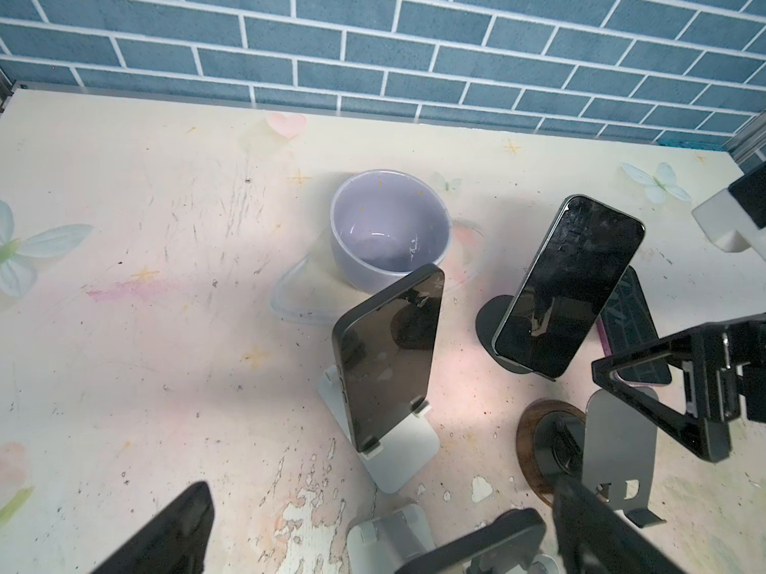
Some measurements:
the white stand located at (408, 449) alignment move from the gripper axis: Right: 1.1 inches and down: 6.3 inches.
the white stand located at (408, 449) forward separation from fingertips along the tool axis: 6.0 inches.
